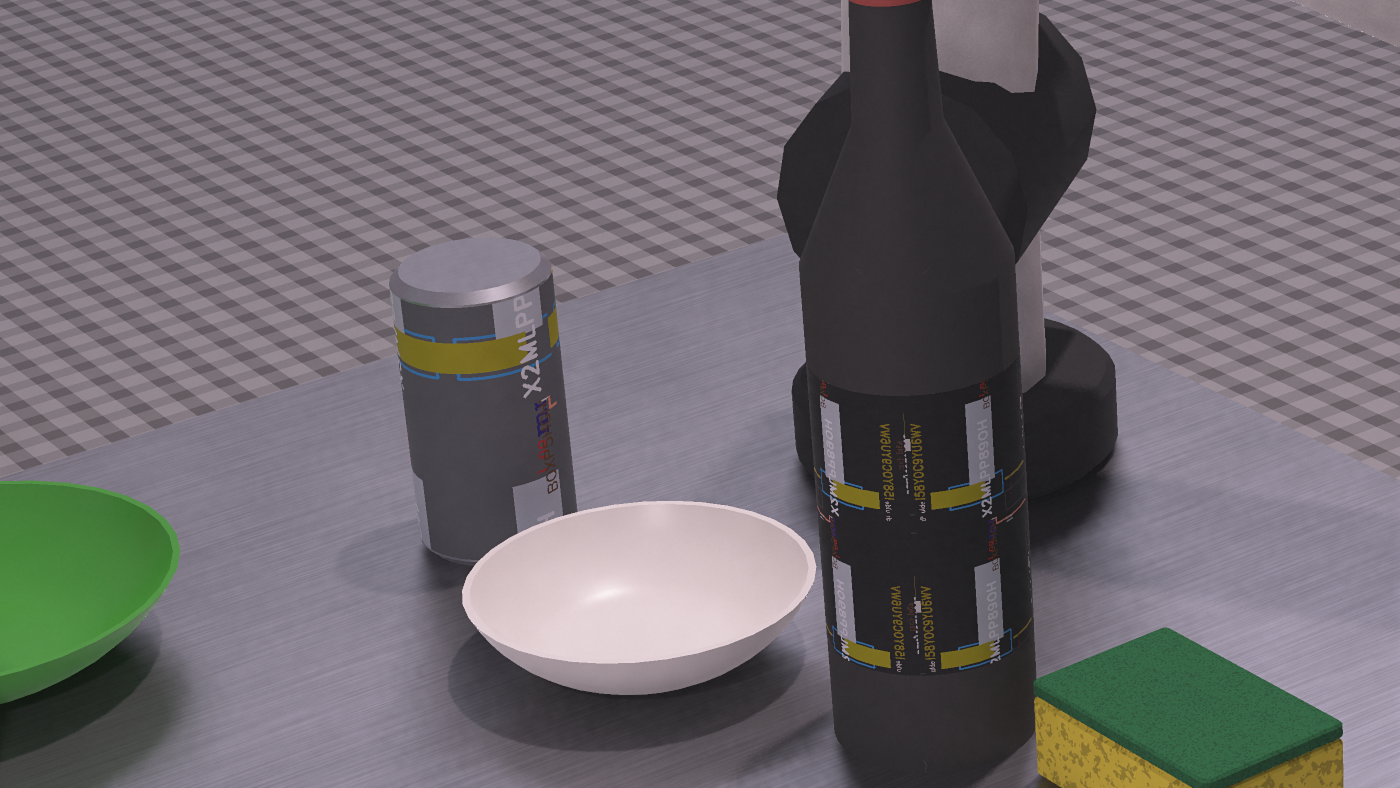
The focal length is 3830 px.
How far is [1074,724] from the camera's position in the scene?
134.8cm

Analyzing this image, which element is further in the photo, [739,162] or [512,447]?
[739,162]

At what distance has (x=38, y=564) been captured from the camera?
1.583 meters

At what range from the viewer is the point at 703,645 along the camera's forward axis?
148.4 centimetres

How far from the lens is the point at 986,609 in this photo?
1.367 meters

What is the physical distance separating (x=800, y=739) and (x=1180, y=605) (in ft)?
0.566

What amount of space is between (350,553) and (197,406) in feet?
5.774

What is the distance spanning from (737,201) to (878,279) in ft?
7.748

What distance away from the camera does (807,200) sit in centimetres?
155.3

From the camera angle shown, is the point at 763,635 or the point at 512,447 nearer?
the point at 763,635

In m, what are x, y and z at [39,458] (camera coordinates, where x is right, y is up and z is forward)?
(-0.561, -0.055, 3.254)

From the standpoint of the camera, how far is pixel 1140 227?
3.528 meters

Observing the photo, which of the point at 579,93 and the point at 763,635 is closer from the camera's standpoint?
the point at 763,635

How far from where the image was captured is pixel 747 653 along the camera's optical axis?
1438 millimetres

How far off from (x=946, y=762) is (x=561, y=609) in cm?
19.8

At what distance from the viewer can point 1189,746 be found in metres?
1.312

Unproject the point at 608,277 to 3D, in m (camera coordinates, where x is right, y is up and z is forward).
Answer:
(-0.084, 0.107, 3.522)
